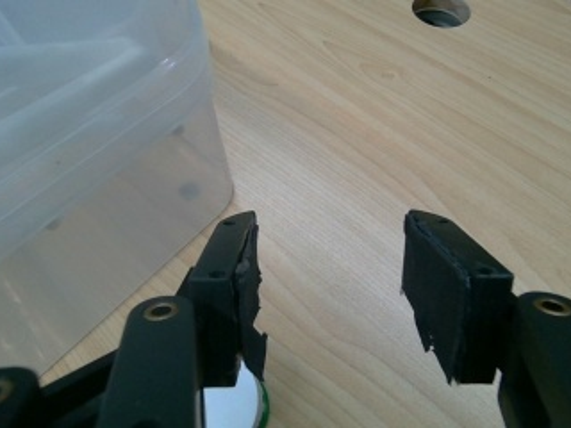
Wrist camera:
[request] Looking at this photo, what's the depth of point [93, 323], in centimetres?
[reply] 20.6
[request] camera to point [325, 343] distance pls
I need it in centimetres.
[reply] 20.0
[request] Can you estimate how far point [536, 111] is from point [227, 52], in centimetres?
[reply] 23.7
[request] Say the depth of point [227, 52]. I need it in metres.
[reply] 0.312
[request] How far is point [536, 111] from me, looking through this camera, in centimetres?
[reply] 27.0
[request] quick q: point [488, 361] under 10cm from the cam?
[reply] yes
